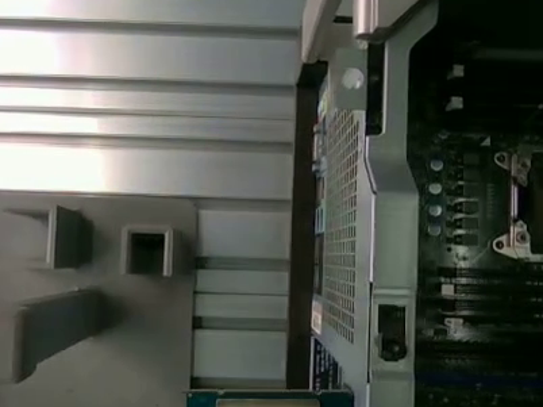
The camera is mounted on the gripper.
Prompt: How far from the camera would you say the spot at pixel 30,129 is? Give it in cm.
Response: 35.8 cm

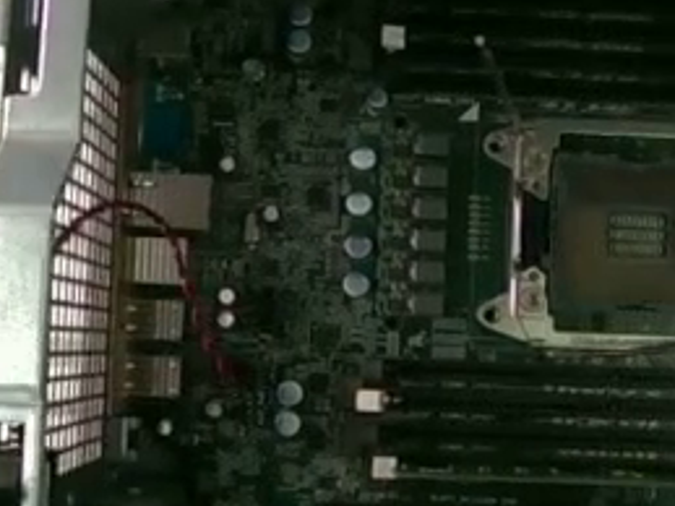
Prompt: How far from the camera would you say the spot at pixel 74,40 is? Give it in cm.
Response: 21.0 cm

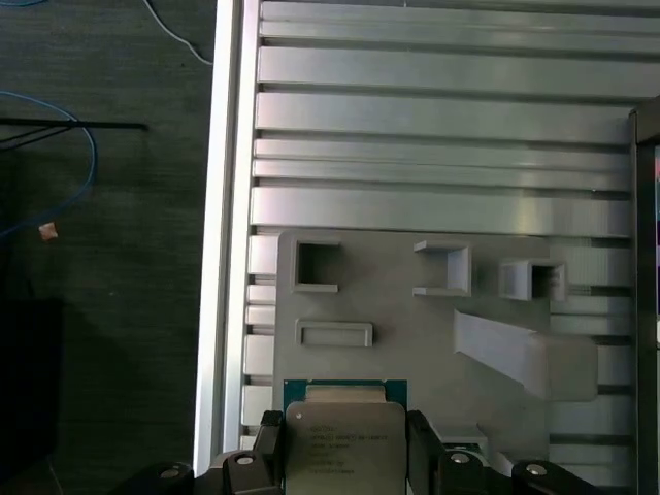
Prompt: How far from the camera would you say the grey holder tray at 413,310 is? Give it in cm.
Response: 32.1 cm

